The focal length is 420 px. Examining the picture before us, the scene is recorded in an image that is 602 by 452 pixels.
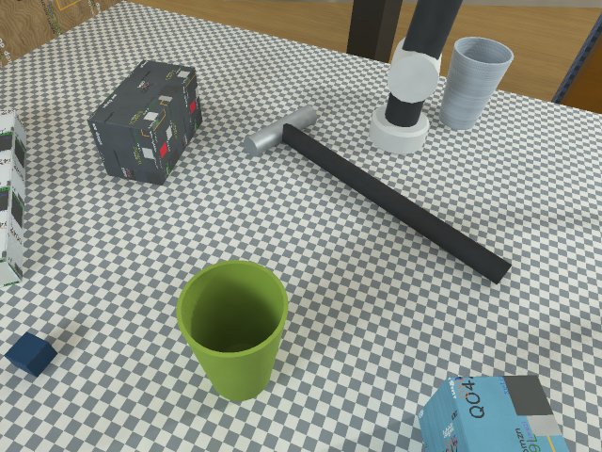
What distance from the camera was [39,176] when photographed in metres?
0.496

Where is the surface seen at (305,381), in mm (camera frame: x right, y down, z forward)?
(4, 130, 354)

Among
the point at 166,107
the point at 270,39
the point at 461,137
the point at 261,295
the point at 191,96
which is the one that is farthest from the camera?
the point at 270,39

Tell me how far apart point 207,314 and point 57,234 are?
0.747 ft

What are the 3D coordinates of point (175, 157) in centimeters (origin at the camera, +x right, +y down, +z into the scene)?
(-15.4, -8.4, 51.8)

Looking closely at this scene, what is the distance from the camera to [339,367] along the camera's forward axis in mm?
363

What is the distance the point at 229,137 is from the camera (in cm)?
56.4

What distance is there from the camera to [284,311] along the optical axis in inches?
10.84

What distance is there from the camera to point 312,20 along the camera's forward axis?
7.694 feet

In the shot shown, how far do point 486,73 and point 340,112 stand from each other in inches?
7.82

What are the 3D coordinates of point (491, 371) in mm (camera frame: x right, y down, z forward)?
(167, 127, 369)

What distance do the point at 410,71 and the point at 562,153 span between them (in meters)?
0.269

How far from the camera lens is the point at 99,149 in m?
0.472

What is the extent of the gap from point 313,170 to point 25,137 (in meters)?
0.369

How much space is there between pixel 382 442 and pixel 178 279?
0.233m

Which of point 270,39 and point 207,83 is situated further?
point 270,39

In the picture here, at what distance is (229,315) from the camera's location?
338 mm

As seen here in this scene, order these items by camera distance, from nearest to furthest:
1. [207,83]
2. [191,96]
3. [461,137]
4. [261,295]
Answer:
1. [261,295]
2. [191,96]
3. [461,137]
4. [207,83]

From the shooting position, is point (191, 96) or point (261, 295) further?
point (191, 96)

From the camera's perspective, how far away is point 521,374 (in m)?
0.369

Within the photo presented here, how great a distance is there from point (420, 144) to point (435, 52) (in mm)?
124

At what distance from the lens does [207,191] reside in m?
0.495

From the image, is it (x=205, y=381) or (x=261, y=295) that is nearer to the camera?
(x=261, y=295)
